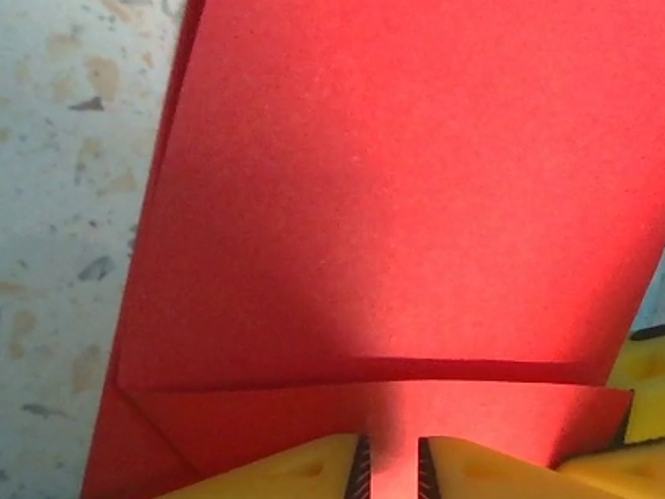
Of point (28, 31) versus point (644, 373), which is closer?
point (28, 31)

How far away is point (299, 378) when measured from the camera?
8.6cm

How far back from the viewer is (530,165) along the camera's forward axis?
0.316 feet

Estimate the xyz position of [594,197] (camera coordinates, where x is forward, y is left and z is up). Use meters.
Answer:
(0.105, -0.045, 0.009)

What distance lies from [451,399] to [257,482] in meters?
0.04

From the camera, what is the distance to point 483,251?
0.317 feet

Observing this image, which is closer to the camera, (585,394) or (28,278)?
(28,278)

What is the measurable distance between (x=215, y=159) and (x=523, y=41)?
0.05 m

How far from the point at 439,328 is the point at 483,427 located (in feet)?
0.07

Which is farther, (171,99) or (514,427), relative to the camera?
(514,427)

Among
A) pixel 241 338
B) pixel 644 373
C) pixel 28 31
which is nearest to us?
pixel 28 31

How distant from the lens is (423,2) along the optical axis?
80 mm

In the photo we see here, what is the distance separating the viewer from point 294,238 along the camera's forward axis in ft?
0.26

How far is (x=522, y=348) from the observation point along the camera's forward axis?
0.348 feet

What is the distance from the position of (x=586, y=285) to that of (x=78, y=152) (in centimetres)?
8.5

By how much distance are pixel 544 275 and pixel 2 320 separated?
3.11 inches

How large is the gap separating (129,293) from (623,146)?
8.3 cm

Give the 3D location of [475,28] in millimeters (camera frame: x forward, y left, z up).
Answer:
(85, -20, 31)

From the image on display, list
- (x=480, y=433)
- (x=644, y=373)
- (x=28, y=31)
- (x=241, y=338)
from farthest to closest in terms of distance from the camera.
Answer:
(x=644, y=373) → (x=480, y=433) → (x=241, y=338) → (x=28, y=31)

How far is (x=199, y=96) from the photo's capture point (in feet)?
0.23

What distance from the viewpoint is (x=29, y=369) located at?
2.63 inches

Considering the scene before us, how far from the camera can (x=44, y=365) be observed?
68 mm

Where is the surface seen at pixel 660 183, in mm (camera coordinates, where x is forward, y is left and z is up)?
(112, -61, 12)
